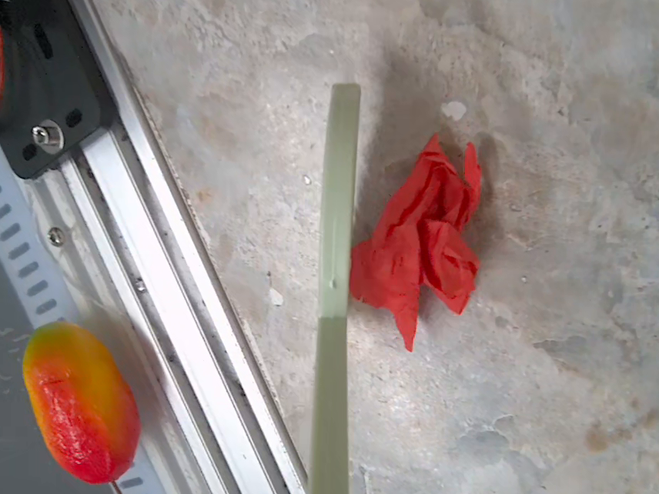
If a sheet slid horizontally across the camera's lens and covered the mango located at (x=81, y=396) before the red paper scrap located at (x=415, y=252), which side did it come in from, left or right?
left
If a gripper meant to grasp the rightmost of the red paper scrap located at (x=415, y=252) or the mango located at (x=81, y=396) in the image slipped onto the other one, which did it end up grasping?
the mango
